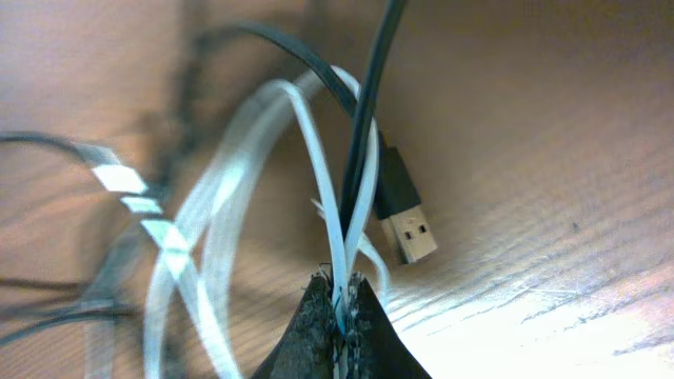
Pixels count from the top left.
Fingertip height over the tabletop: 0.054 metres
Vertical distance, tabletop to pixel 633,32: 0.000 metres
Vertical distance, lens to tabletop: 0.146 metres
